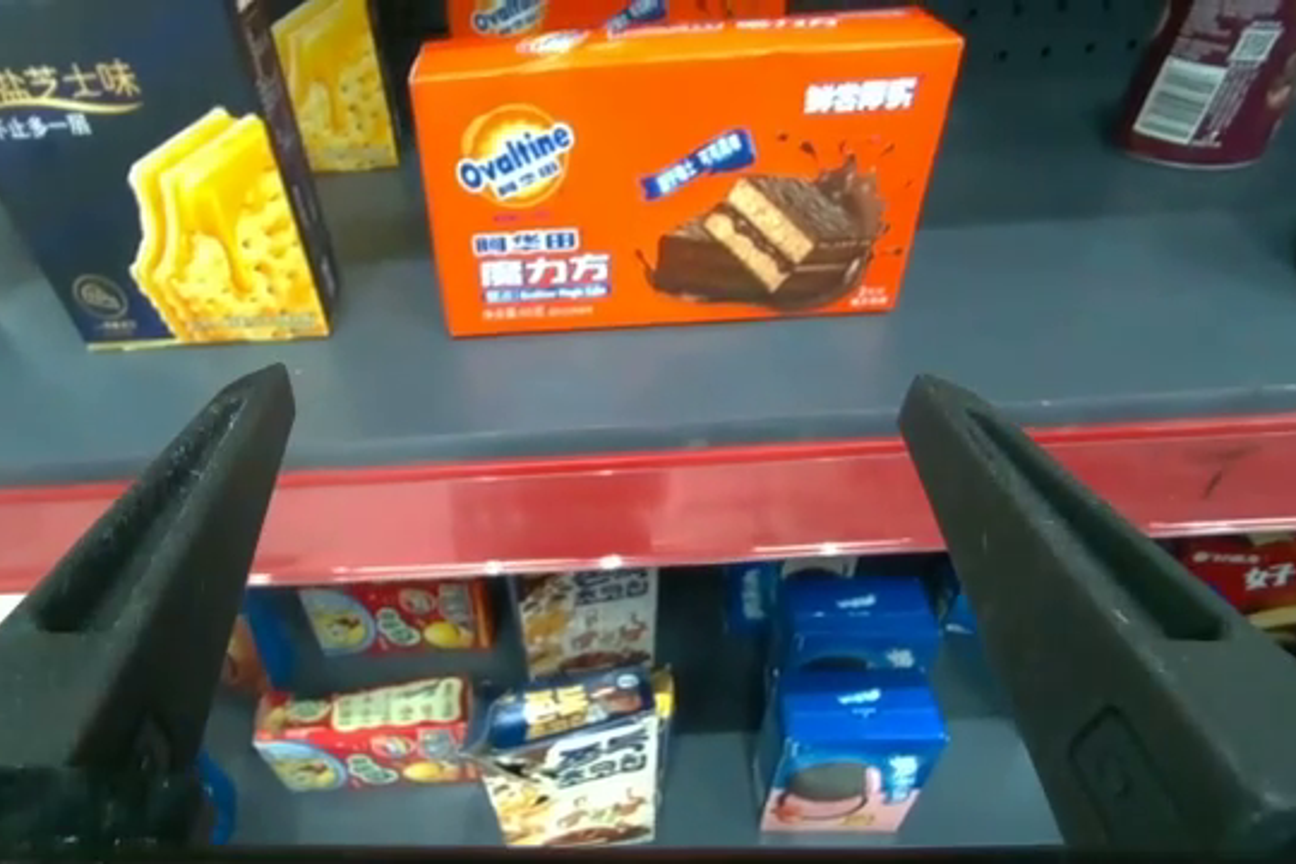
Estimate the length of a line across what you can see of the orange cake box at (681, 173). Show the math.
True span ≈ 16.8 cm
Endpoints: (425, 190), (933, 157)
Apparent span = √((933 - 425)² + (190 - 157)²) = 509 px
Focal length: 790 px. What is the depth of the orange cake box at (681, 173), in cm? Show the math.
Distance = focal length · true span / apparent span = 790 · 16.8 / 509 = 26.1 cm
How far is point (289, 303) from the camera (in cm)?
30.3
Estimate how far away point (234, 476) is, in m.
0.104
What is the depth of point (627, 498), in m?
0.260
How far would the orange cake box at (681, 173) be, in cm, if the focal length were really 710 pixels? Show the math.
Distance = focal length · true span / apparent span = 710 · 16.8 / 509 = 23.4 cm
